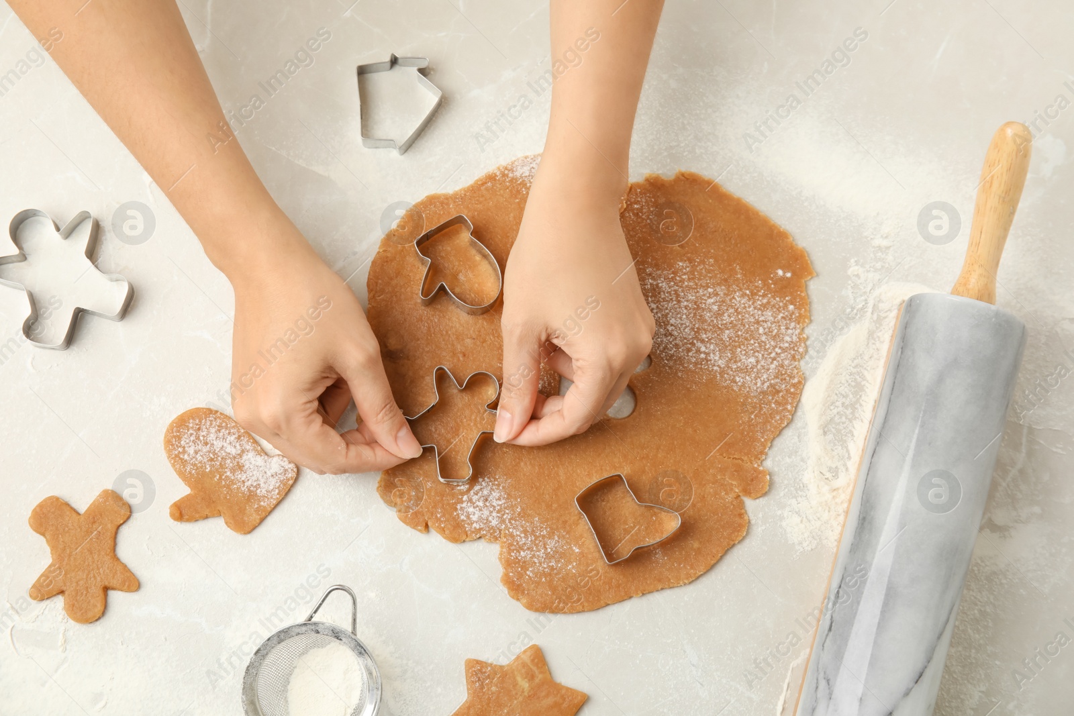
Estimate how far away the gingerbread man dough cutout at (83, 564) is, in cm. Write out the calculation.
Edges: (99, 494), (98, 618)
Real size across the line of sight ≈ 7.8 cm
Size in the image = √((99 - 98)² + (618 - 494)²) = 124 px
Focal length ≈ 1290 px
Depth = focal length × real size / size in the image = 1290 × 7.8 / 124 = 81.1 cm
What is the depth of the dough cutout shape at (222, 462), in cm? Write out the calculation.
Edges: (171, 465), (296, 466)
Real size across the line of sight ≈ 7.9 cm
Size in the image = √((296 - 171)² + (466 - 465)²) = 125 px
Depth = focal length × real size / size in the image = 1290 × 7.9 / 125 = 81.5 cm
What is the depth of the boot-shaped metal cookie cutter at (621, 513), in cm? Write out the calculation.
Edges: (602, 554), (679, 513)
Real size across the line of sight ≈ 5.3 cm
Size in the image = √((679 - 602)² + (554 - 513)²) = 87 px
Depth = focal length × real size / size in the image = 1290 × 5.3 / 87 = 78.6 cm
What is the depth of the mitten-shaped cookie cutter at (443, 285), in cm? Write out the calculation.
Edges: (462, 214), (463, 310)
Real size across the line of sight ≈ 6.1 cm
Size in the image = √((463 - 462)² + (310 - 214)²) = 96 px
Depth = focal length × real size / size in the image = 1290 × 6.1 / 96 = 82.0 cm
